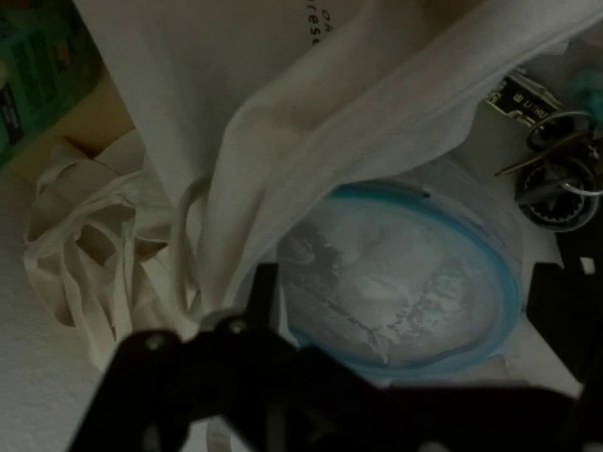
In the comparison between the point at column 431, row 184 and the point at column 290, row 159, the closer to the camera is the point at column 290, row 159.
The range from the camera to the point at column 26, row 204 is 419mm.
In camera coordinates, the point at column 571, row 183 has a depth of 231mm.
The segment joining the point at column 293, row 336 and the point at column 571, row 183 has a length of 186mm.
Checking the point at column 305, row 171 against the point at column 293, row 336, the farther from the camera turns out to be the point at column 293, row 336.
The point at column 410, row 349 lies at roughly 291mm from the camera.
